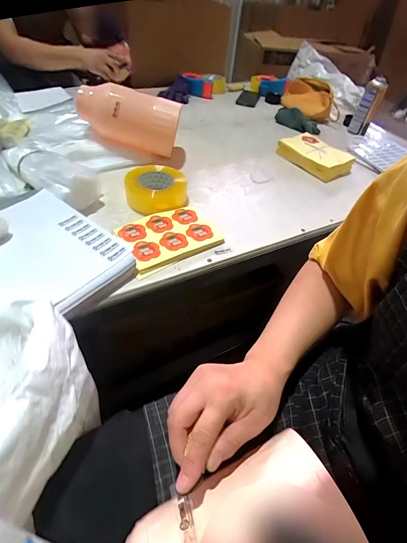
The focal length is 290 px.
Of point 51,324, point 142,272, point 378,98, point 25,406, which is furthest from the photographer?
point 378,98

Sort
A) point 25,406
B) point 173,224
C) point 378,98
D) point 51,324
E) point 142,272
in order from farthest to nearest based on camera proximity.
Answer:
point 378,98
point 173,224
point 142,272
point 51,324
point 25,406

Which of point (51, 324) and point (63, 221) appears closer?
point (51, 324)

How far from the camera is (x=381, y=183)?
28.7cm

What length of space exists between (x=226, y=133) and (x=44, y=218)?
2.291ft

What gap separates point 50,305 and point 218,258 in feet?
1.029

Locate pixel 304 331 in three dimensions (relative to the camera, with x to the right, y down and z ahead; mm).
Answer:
(128, 77, 369)

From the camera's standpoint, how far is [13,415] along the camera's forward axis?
254 mm

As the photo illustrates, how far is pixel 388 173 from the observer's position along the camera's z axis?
0.280 m

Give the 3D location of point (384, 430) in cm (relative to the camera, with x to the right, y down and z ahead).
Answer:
(17.3, 15.3, 27.9)

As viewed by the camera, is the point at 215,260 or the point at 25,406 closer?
the point at 25,406

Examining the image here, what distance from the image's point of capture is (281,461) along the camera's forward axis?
278mm

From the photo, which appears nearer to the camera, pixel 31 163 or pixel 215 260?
pixel 215 260

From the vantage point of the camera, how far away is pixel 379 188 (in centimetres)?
29.0

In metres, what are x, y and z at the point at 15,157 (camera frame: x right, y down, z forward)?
(-0.452, -0.274, 0.698)

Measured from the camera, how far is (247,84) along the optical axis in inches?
50.59

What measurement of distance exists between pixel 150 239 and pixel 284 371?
0.354 m

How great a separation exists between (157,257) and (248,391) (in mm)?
313

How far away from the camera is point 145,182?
2.264ft

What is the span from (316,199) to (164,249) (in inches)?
18.46

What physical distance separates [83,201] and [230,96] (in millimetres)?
940

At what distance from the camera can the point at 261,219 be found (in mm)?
696

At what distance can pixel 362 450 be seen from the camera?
1.026 feet
